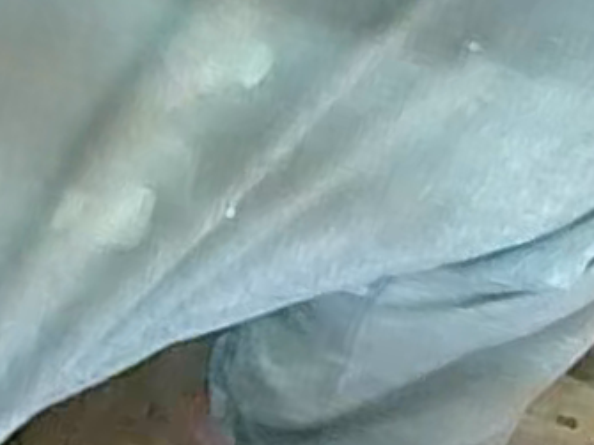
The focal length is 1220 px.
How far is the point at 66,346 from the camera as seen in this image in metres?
0.319

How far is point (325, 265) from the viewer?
32.1cm

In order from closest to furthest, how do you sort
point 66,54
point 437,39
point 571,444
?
point 437,39
point 66,54
point 571,444

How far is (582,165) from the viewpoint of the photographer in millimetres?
275

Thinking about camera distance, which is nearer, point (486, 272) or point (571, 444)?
point (486, 272)

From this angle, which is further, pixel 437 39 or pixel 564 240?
pixel 564 240

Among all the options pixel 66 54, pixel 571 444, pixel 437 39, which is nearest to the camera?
pixel 437 39

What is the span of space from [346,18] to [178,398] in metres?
0.475

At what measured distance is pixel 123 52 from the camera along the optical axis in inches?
11.32

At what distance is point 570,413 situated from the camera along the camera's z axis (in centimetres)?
64.2

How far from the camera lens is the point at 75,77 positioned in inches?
11.54

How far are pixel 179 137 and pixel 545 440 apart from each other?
1.333 ft

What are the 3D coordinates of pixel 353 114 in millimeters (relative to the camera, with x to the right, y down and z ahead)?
(13, -24, 270)

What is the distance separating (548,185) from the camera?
28.1 cm

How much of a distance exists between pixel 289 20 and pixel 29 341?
11.0 cm

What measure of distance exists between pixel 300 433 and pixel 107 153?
12.26 inches

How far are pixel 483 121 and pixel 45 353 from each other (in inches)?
5.06

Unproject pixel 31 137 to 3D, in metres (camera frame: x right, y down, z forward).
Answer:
(-0.061, -0.020, 0.301)

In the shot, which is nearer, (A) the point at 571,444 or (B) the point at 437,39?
(B) the point at 437,39

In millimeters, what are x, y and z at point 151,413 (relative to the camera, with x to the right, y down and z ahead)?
(-81, 109, 712)

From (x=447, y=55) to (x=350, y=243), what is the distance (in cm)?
7.0

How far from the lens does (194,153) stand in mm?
287

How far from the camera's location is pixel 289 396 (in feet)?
1.835
